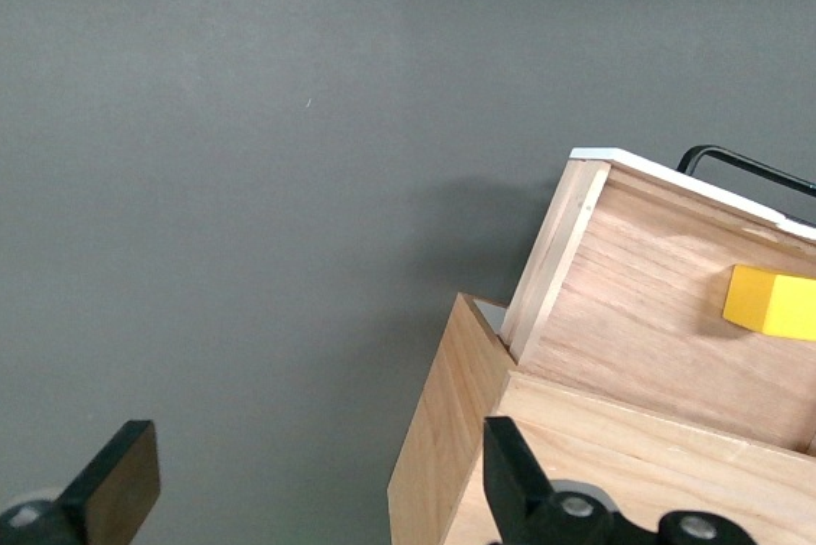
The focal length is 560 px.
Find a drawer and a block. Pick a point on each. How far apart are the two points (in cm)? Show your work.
Drawer: at (644, 294), depth ≈ 48.7 cm
Block: at (770, 304), depth ≈ 44.3 cm
Offset in the image plane ≈ 7.9 cm
Depth offset = 48.7 - 44.3 = 4.4 cm
Distance = √(offset in the image plane² + depth offset²) = √(7.9² + 4.4²) = 9.0 cm
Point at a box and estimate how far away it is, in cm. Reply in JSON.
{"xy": [449, 456], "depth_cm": 47.8}
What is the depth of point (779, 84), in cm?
56.6
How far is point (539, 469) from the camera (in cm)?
12.3
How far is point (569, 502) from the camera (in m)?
0.108
